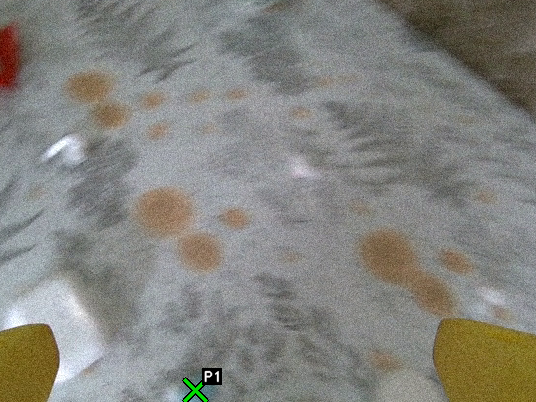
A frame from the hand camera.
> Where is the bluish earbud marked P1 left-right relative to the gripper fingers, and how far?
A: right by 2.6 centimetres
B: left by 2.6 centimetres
B
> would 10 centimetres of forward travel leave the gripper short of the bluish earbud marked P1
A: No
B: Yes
A
